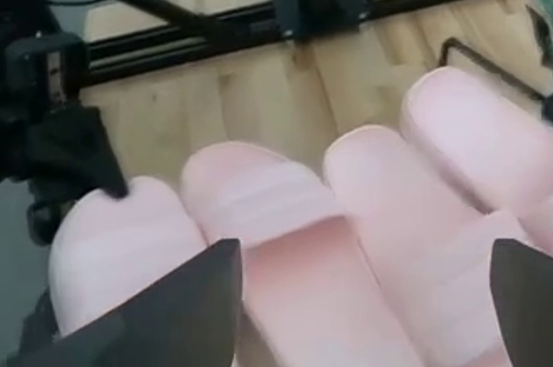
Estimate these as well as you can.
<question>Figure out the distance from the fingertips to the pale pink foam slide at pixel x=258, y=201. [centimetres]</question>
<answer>28.2cm.</answer>
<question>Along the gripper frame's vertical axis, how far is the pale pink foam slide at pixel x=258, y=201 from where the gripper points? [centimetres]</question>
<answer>10.3cm down.</answer>
